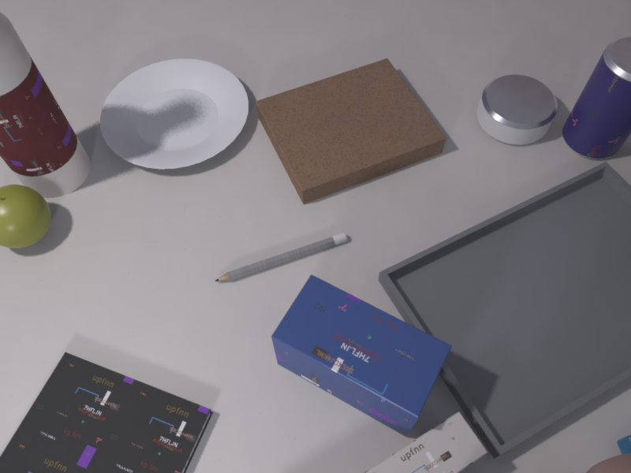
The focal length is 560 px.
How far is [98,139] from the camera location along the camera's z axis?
25.98 inches

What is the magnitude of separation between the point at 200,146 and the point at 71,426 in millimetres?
323

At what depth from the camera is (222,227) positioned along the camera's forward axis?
595 mm

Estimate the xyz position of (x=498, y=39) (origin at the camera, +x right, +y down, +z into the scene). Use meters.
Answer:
(0.243, -0.262, 0.739)

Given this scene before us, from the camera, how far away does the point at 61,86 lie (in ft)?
2.316

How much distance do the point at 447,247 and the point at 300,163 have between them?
179 mm

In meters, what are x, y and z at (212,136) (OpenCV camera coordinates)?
(-0.120, -0.117, 0.651)

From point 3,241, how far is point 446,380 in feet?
1.463

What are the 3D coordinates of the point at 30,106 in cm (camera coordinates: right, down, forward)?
(-26.6, -12.1, 51.9)

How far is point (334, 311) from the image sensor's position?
0.464m

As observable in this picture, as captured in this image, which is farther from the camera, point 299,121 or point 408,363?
point 299,121

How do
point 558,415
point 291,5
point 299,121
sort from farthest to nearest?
point 291,5 > point 299,121 > point 558,415

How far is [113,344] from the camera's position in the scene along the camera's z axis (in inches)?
20.89

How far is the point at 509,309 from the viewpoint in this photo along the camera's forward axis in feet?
1.769

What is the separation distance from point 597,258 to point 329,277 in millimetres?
273

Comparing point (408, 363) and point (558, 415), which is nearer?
point (408, 363)

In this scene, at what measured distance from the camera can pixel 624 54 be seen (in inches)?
21.53

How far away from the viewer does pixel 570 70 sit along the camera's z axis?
2.319 ft

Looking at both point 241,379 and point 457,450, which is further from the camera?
point 241,379

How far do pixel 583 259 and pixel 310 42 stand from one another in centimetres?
43.2

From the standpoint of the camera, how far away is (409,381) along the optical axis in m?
0.433

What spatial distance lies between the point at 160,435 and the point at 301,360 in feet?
0.453

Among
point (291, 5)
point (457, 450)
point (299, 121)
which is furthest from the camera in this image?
point (291, 5)
